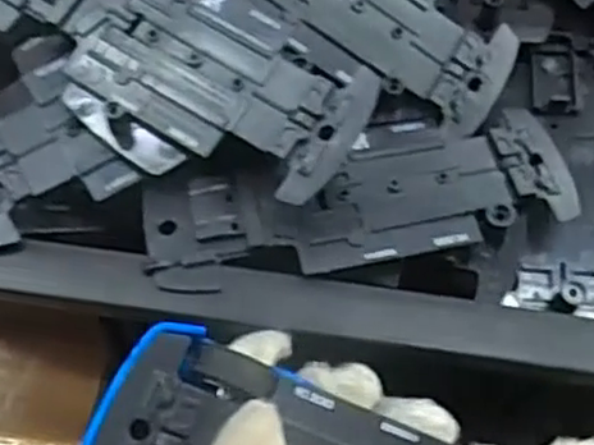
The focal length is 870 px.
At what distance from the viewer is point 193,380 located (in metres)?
0.207

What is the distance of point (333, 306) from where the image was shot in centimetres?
24.5

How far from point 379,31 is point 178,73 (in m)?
0.065

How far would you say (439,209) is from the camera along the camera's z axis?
0.255 m

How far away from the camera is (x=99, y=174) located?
10.13 inches

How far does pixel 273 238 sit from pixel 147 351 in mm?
58

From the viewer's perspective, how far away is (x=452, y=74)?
276 mm

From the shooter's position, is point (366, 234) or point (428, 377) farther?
point (428, 377)

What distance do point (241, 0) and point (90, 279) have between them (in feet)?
0.310

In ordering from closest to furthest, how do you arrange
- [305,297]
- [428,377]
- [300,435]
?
1. [300,435]
2. [305,297]
3. [428,377]

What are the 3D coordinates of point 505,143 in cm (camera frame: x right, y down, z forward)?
(6.5, -2.5, 26.9)

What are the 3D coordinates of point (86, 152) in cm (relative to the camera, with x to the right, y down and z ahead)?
(-6.3, -2.1, 25.9)

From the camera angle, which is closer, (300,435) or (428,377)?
(300,435)

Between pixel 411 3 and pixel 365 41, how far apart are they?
0.067ft

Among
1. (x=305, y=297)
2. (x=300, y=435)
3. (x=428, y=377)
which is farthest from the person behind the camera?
(x=428, y=377)

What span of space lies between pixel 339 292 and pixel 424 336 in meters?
0.027

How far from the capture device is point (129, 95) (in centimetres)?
25.6

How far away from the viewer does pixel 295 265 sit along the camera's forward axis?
24.8 centimetres

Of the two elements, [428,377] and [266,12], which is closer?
[266,12]

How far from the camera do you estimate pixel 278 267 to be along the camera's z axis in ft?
0.815

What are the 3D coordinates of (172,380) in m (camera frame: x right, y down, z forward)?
(-0.029, 0.037, 0.205)

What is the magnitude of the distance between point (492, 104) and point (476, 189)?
36mm

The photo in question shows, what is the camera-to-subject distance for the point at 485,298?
9.87 inches
